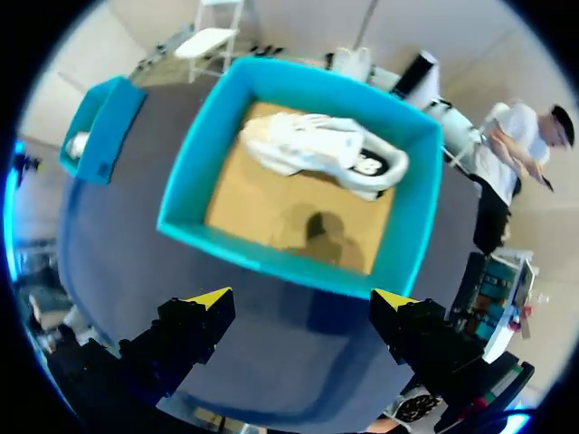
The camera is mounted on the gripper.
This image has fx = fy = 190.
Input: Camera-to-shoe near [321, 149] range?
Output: Depth: 256 mm.
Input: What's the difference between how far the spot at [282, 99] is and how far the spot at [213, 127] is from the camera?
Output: Close to 67 mm.
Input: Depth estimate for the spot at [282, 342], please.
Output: I'd say 357 mm.
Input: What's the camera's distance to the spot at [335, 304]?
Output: I'd estimate 364 mm.
